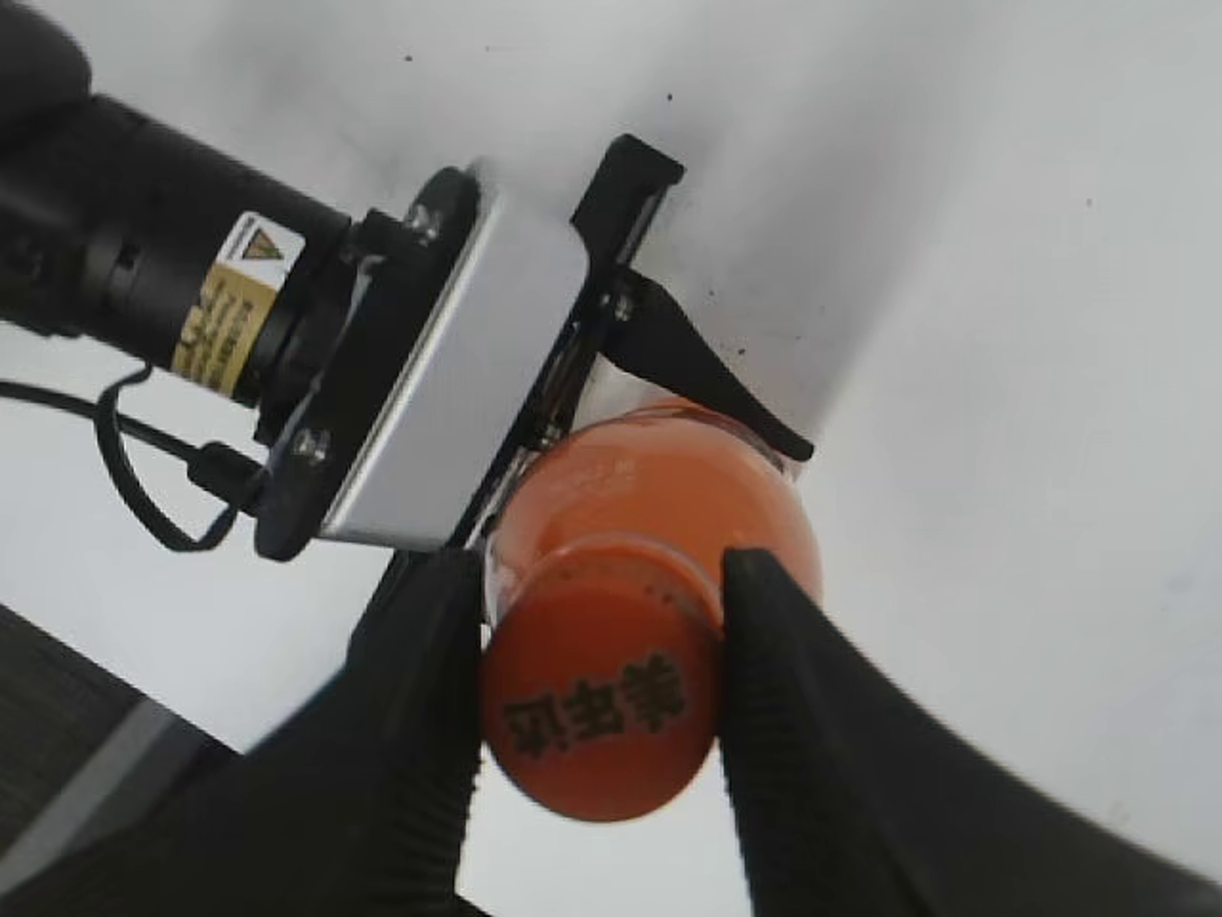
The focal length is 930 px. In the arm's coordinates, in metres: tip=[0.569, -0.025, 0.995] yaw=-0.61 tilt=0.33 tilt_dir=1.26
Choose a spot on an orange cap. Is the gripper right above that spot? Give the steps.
Orange cap: pixel (602, 705)
Going straight down, the gripper lands at: (606, 621)
Error right in the picture ≈ 0.001 m
Error up in the picture ≈ -0.004 m
Picture right, in the arm's axes = (cos(yaw), sin(yaw)) = (cos(-0.61), sin(-0.61)) = (0.820, -0.573)
Picture up, in the arm's axes = (-sin(yaw), cos(yaw)) = (0.573, 0.820)
Move = error right * picture right + error up * picture up = 0.001 * (0.820, -0.573) + (-0.004) * (0.573, 0.820) = (-0.001, -0.004) m
Goal = tip + move = (0.569, -0.025) + (-0.001, -0.004) = (0.568, -0.029) m
Distance to move = sqrt((-0.001)^2 + (-0.004)^2) = 0.004 m
Lined up (within 0.02 m)? 0.004 < 0.02, so yes
